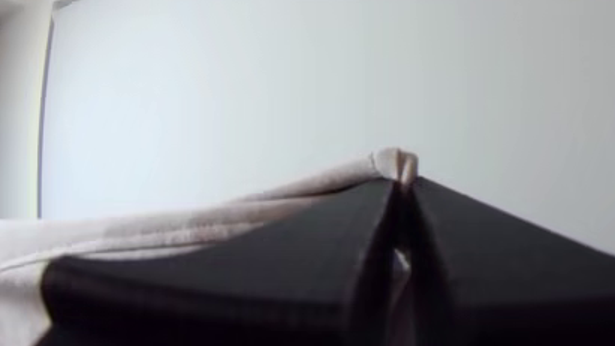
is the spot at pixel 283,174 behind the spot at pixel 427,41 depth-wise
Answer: yes
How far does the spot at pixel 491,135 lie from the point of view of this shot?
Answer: 0.663 metres
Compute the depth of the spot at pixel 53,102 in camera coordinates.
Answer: 1.254 metres
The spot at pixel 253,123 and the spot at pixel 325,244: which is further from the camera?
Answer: the spot at pixel 253,123
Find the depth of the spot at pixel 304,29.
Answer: 0.831 metres
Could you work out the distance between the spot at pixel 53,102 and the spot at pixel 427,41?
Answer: 1.015 metres
